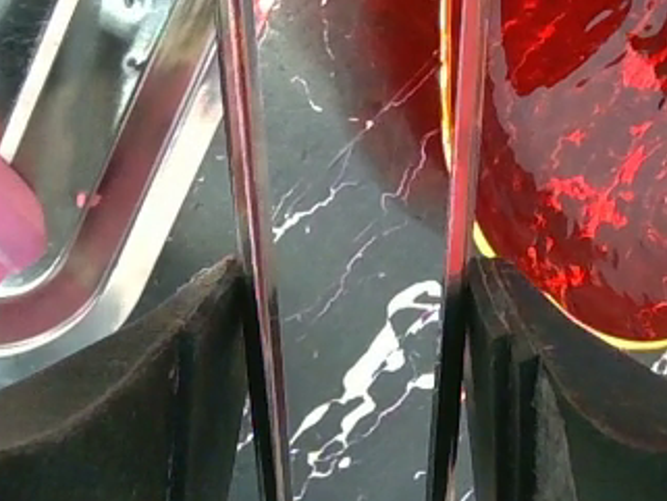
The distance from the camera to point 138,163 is 212 millimeters.
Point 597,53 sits 255 millimeters from the camera.
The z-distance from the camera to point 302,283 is 255 millimeters.
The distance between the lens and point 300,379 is 273 millimeters.
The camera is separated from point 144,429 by 85 millimeters.
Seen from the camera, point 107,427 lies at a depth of 77 millimeters.
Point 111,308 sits 224 millimeters from the camera.
